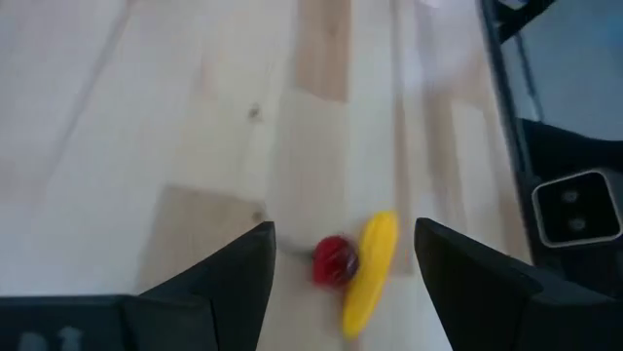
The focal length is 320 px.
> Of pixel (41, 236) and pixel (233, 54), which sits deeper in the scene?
That would be pixel (233, 54).
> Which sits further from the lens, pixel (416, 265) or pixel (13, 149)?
Pixel (416, 265) is the more distant one.
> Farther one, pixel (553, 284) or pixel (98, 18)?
Probably pixel (98, 18).
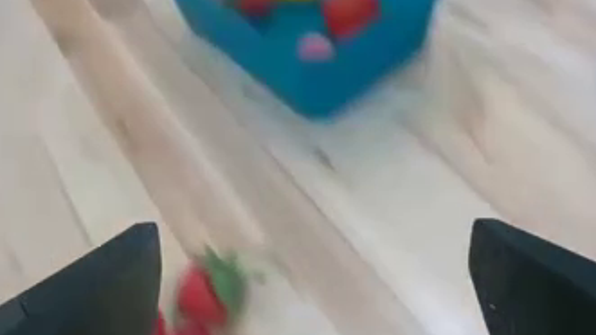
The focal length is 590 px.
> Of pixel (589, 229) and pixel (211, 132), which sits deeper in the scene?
That would be pixel (211, 132).
